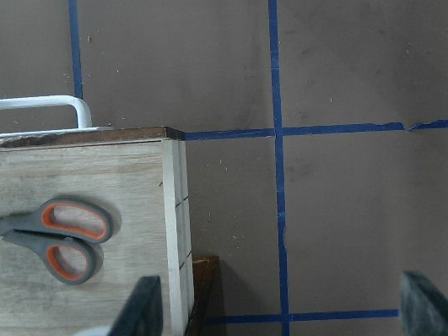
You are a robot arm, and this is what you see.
L/R offset from the jaws to the white handle at [81, 106]: Left 15.8 centimetres.
the white handle at [81, 106] distance along gripper axis: 18.3 centimetres.
Up or down in image to aim the fingers at the white handle at [81, 106]: Up.
